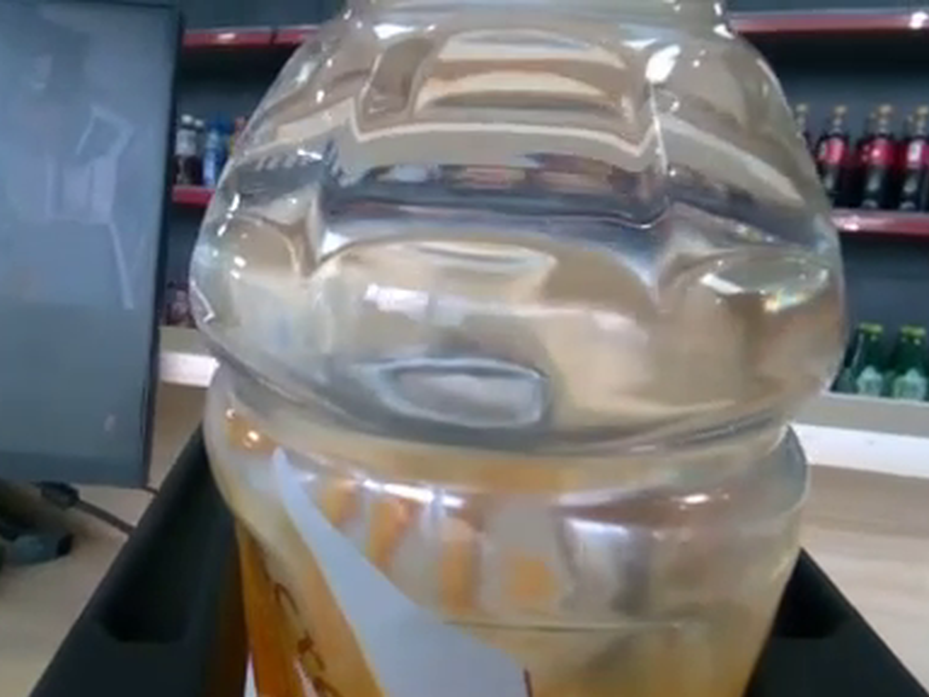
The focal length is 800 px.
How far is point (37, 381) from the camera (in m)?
0.457
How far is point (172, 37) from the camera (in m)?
0.454
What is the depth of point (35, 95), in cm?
45.0
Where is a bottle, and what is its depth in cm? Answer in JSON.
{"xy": [918, 158], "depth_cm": 151.8}
